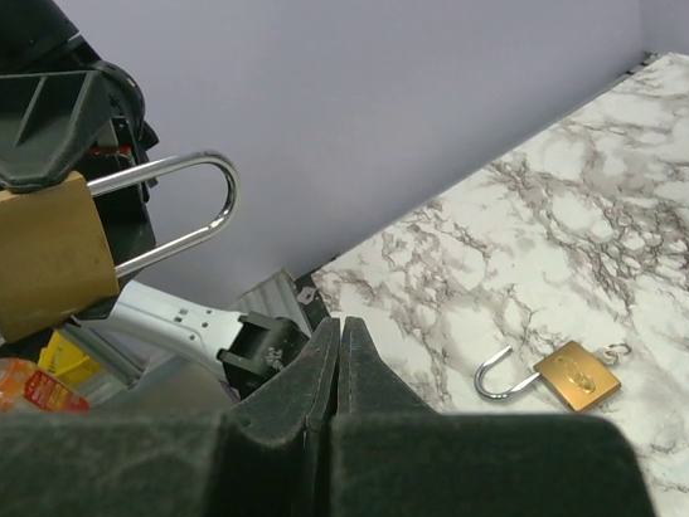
point (336, 9) depth estimate: 66.2 centimetres
farther object (point (677, 9) | point (650, 332)): point (677, 9)
point (140, 223)-to-point (548, 383) depth gap: 20.6 centimetres
3D dist point (548, 383) to point (275, 300): 45.3 centimetres
